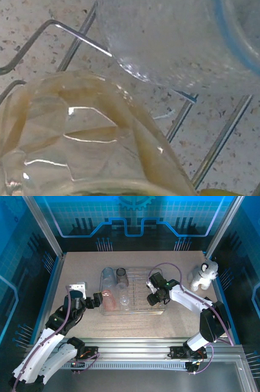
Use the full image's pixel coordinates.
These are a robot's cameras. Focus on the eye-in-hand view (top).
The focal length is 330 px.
The difference in camera distance, the point at x=2, y=43 minus the point at x=49, y=157, is 9 cm.
The distance from the camera to the yellowish cup located at x=81, y=147 is 8 cm.
Seen from the camera, the point at x=64, y=40 lies at a depth of 17 cm.
The image puts the point at x=240, y=35 at a depth of 7 cm.
From where the picture was taken, the point at x=229, y=186 is about 21 cm away.
The point at x=249, y=160 has a depth from the camera of 21 cm.
The image puts the point at x=251, y=101 at a depth of 20 cm.
